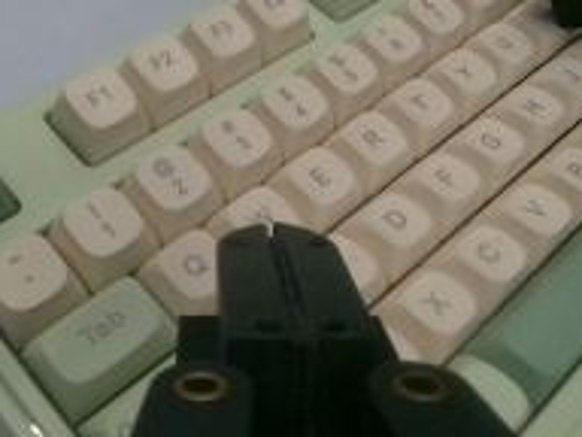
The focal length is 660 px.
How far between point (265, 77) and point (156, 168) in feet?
0.153

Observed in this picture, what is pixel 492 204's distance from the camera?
164 mm

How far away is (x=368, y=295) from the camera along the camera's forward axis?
0.458ft

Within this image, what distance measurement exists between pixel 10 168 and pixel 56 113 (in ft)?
0.056

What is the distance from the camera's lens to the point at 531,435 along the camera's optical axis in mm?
133

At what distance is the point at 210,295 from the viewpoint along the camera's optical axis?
131 millimetres

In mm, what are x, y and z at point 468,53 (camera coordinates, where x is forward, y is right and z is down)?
(187, 47, -44)

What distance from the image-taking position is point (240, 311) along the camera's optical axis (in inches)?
3.19

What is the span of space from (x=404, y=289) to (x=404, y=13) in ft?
0.285

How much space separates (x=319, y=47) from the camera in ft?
0.605

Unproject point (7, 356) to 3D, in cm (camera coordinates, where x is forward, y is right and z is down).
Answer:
(11.9, -5.4, 2.6)

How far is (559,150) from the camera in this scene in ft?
0.582

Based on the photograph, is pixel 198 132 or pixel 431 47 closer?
pixel 198 132

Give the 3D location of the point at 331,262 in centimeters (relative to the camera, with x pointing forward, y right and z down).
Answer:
(9.3, 0.5, 0.6)

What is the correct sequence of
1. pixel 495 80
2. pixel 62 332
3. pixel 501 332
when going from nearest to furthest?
1. pixel 62 332
2. pixel 501 332
3. pixel 495 80

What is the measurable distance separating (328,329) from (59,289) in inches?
2.56

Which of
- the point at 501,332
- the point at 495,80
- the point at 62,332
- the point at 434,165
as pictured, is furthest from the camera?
the point at 495,80

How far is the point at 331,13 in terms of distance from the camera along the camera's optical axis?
191mm

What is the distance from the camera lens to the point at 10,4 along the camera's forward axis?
0.716 feet

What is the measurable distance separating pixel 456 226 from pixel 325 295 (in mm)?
79

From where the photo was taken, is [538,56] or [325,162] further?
[538,56]

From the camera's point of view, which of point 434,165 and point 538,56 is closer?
point 434,165

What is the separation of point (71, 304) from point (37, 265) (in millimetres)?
10
